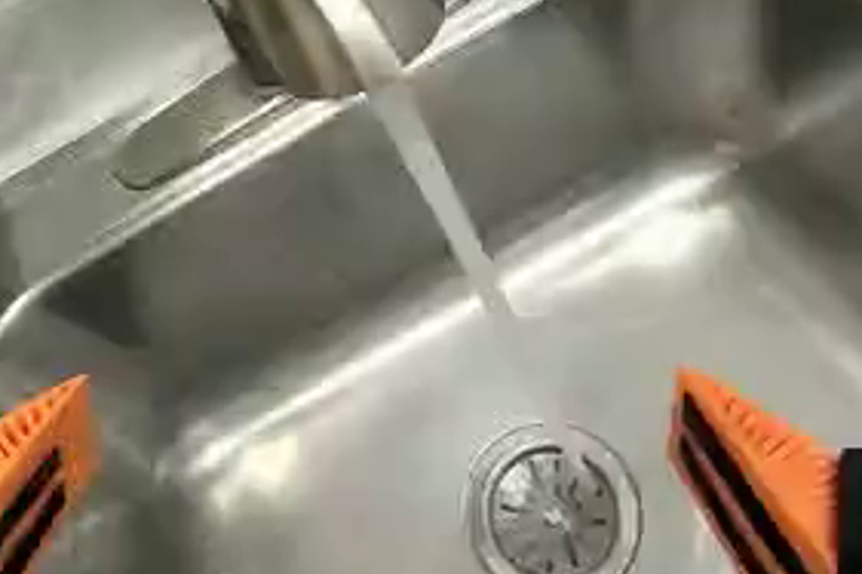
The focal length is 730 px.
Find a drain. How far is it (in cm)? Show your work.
Pixel: (553, 504)
Endpoints: (473, 517), (639, 517)
Apparent size = 639 − 473 = 166 px
Real size ≈ 10.8 cm
Depth = focal length × real size / apparent size = 730 × 10.8 / 166 = 47.5 cm
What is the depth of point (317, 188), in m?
0.470
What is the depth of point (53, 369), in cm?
45.8
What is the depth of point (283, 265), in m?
0.501
